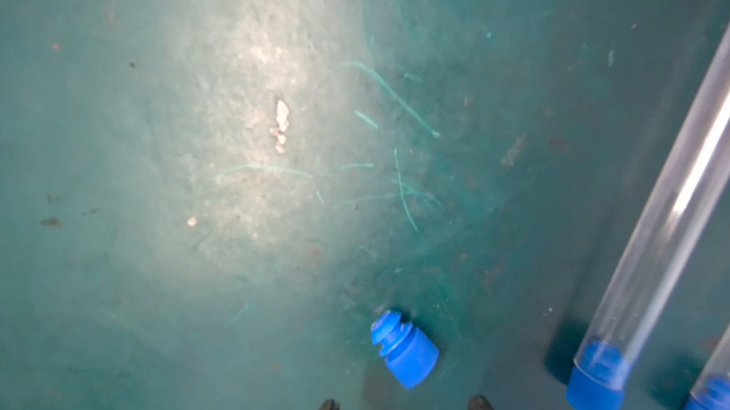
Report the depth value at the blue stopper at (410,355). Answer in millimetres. Around 105 millimetres.
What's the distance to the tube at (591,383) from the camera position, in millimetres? Around 103 millimetres.
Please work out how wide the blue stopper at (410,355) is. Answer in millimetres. That'd be about 16 millimetres.
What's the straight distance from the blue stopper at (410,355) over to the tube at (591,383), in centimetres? Close to 6.0 centimetres.
